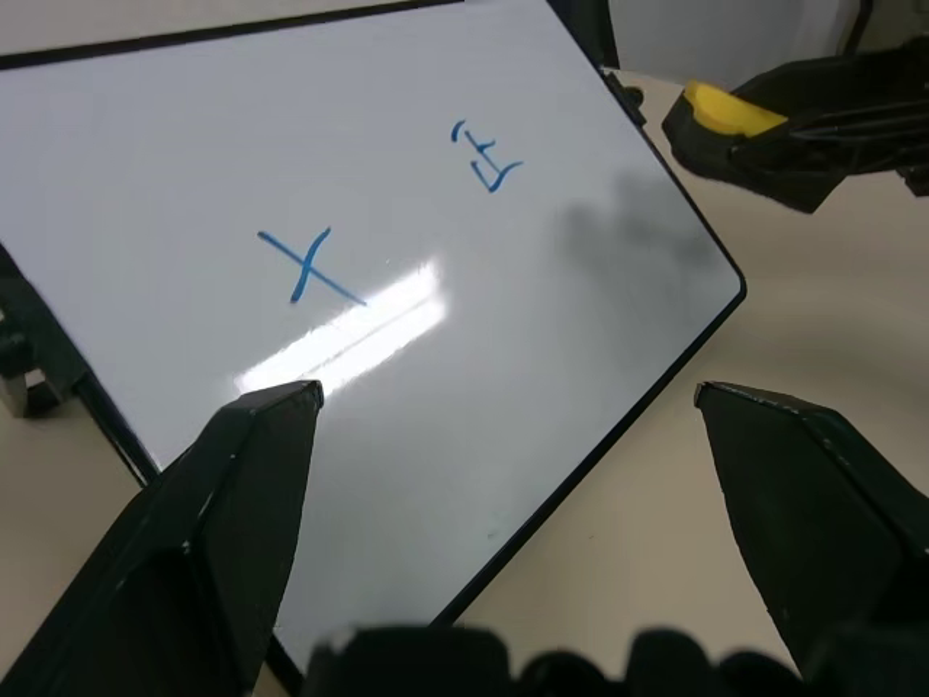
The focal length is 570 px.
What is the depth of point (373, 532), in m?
0.163
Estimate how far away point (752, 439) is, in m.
0.085
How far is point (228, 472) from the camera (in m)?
0.066
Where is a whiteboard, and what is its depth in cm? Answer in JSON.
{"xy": [190, 161], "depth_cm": 17.5}
